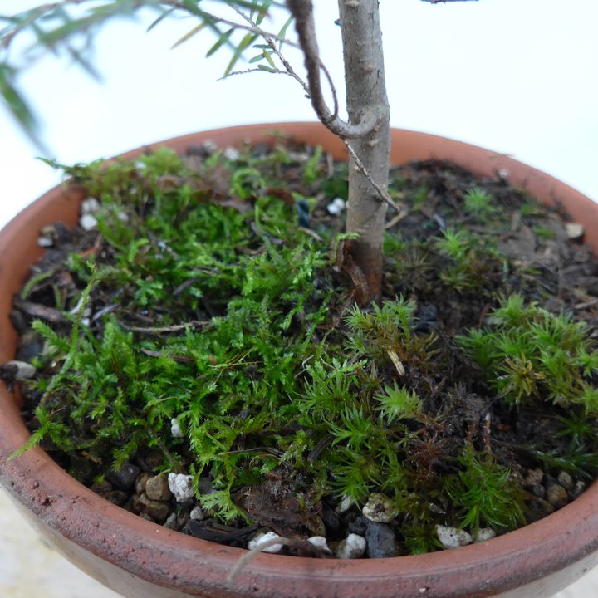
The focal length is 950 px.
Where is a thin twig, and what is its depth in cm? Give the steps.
Location: (164, 328)
Edge pixels: (123, 327), (209, 323)
Size in the image = sqrt((209 - 123)**2 + (327 - 323)**2) = 86 px
Physical size ~ 2.1 cm
Distance = focal length * physical size / size in the image = 950 * 2.1 / 86 = 23.2 cm
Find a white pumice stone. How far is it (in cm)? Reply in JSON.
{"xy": [453, 536], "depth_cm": 18.8}
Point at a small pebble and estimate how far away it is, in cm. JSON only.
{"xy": [264, 539], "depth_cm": 18.7}
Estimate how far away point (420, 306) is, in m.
0.230
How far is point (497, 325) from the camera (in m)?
0.227
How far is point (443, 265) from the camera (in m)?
0.239
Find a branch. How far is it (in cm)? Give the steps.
Location: (275, 50)
Edge pixels: (235, 7), (308, 94)
Size in the image = sqrt((308 - 235)**2 + (94 - 7)**2) = 114 px
Physical size ~ 2.1 cm
Distance = focal length * physical size / size in the image = 950 * 2.1 / 114 = 17.5 cm
